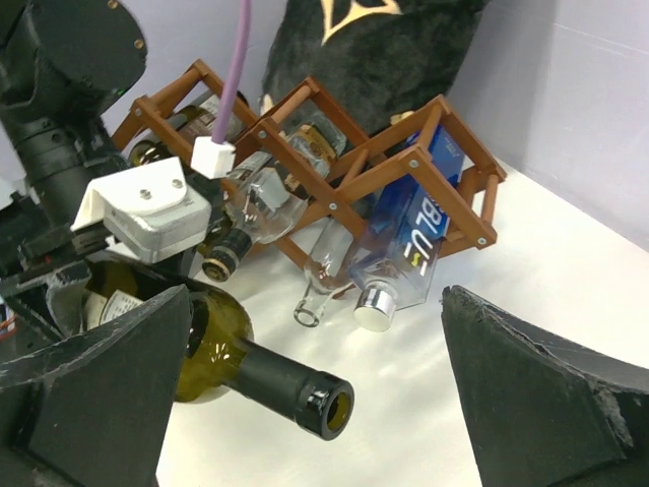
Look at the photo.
Should the camera swing left or right to bring the rack seen at (469, 237) toward the centre of the view? Right.
If I flick the rack seen at (469, 237) sideways toward whichever left-or-right border of the image is farthest, does it go right or left? Left.
